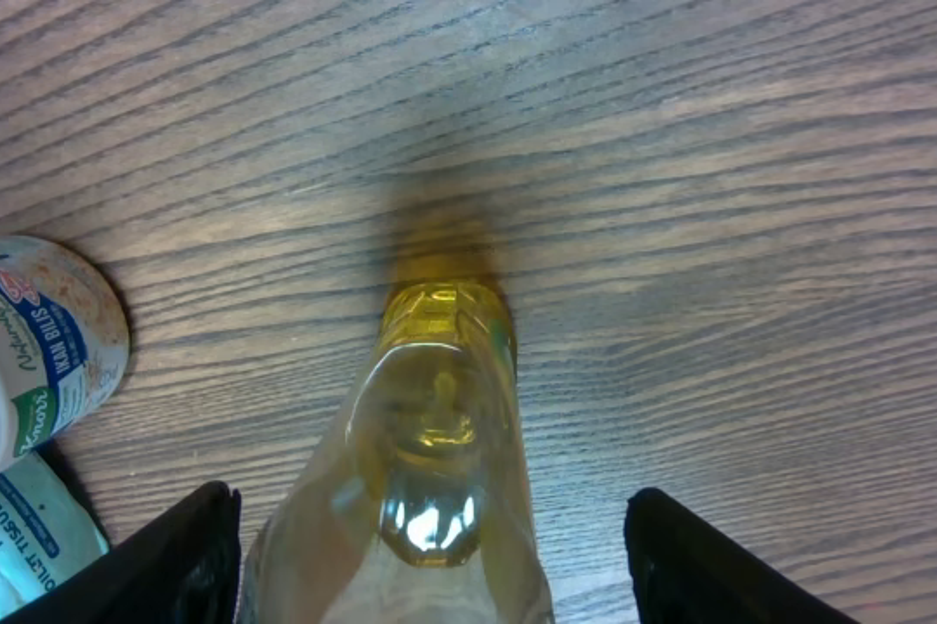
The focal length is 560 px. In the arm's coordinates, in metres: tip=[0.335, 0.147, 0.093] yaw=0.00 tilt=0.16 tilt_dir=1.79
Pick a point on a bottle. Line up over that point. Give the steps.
Bottle: pixel (11, 318)
Spot straight below the gripper: (459, 332)
Gap right in the image ≈ -0.121 m
Gap up in the image ≈ 0.016 m
Image right, in the arm's axes = (cos(yaw), sin(yaw)) = (cos(0.00), sin(0.00)) = (1.000, 0.000)
Image up, in the arm's axes = (-sin(yaw), cos(yaw)) = (0.000, 1.000)
Move = gap right × image right + gap up × image up = -0.121 × (1.000, 0.000) + 0.016 × (0.000, 1.000) = (-0.121, 0.016) m
Target = tip + move = (0.335, 0.147) + (-0.121, 0.016) = (0.214, 0.163) m
Length of the move = √((-0.121)² + 0.016²) = 0.122 m
Lined up already (within 0.02 m)? 0.122 ≥ 0.02, so no
